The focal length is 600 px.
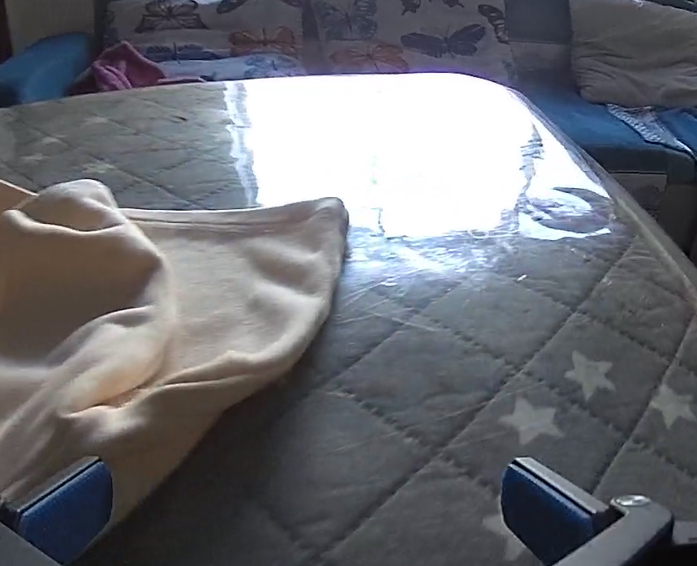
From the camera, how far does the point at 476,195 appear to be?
1.229 feet

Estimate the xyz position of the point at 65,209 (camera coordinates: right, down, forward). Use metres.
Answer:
(-0.134, -0.036, 0.264)

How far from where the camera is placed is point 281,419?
207mm

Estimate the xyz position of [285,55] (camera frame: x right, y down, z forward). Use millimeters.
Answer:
(-182, -687, 1721)

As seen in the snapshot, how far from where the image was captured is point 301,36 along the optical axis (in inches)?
67.46

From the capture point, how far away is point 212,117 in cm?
52.1

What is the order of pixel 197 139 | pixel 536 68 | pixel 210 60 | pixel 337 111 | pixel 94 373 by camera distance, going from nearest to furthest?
pixel 94 373 → pixel 197 139 → pixel 337 111 → pixel 210 60 → pixel 536 68

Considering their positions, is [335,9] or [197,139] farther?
[335,9]

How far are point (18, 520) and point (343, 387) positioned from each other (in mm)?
150

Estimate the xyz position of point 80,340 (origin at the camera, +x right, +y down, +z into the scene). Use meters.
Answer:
(-0.095, 0.020, 0.199)

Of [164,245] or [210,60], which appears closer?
[164,245]

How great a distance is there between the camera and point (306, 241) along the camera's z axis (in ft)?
0.97

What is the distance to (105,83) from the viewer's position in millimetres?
1474

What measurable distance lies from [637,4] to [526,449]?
2109 mm

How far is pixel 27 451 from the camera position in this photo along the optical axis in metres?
0.15

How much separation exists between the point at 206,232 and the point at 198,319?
0.07 metres

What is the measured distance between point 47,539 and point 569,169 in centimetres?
42.1

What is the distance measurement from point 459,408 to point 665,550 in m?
0.14

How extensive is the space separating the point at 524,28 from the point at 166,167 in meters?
1.77

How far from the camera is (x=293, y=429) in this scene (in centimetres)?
20.3

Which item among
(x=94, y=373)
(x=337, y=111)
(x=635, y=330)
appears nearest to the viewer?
(x=94, y=373)

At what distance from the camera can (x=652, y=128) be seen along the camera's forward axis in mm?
1544

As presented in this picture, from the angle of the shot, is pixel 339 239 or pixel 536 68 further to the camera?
pixel 536 68
